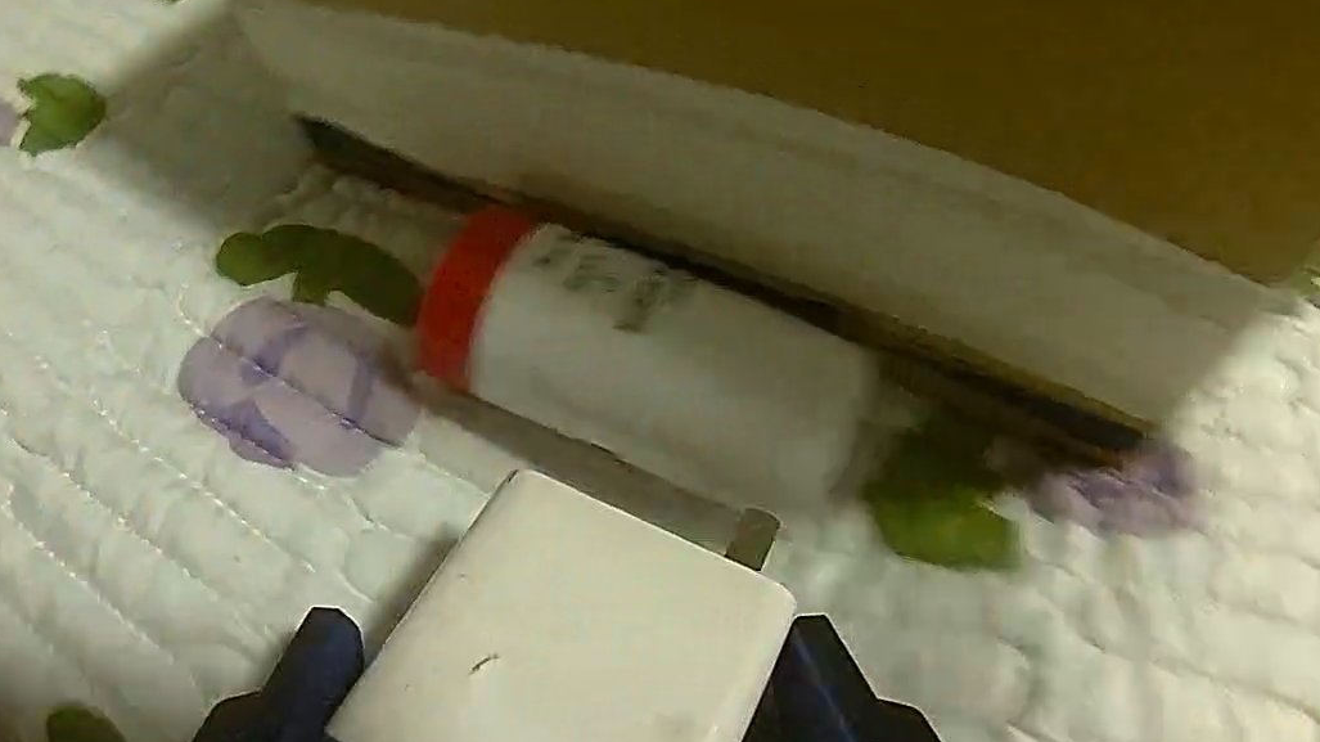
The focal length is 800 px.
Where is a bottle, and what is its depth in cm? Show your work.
Location: (702, 386)
Edges: (432, 274), (854, 450)
Size in pixels = sqrt((854 - 432)^2 + (450 - 274)^2) = 457 px
True size: about 7.8 cm
Depth = focal length * true size / size in pixels = 800 * 7.8 / 457 = 13.7 cm
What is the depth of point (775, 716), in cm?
11.4
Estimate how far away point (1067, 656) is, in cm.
10.5
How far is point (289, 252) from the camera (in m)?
0.171
